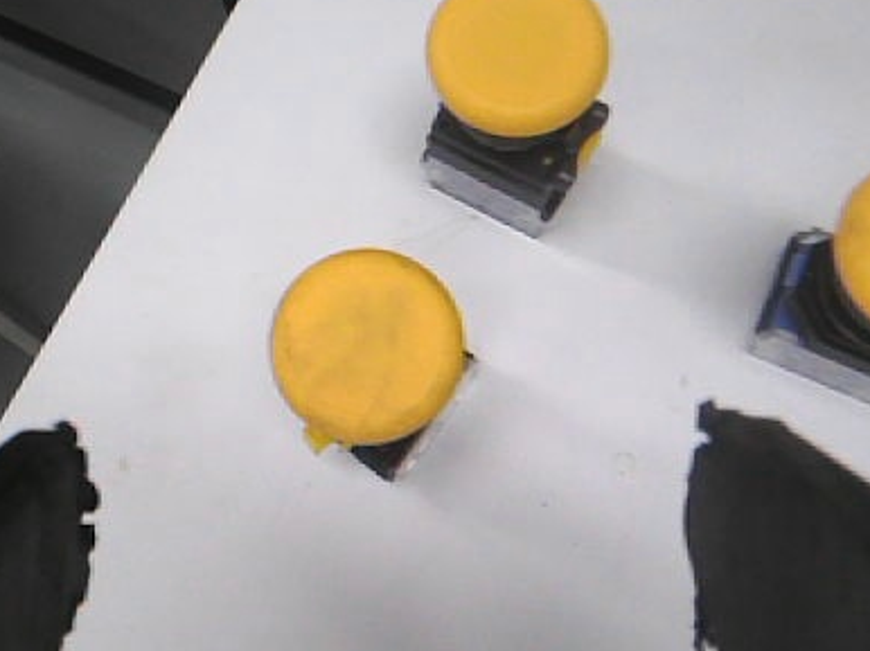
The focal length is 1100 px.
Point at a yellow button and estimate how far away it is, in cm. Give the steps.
Location: (515, 37)
Endpoints: (429, 51), (607, 51)
Size in pixels = 607 - 429 = 178 px
Actual size: about 3.7 cm
Distance from the camera = focal length * actual size / size in pixels = 1100 * 3.7 / 178 = 22.9 cm
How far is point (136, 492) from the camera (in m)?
0.281
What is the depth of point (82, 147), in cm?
111.9
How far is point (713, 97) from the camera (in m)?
0.301
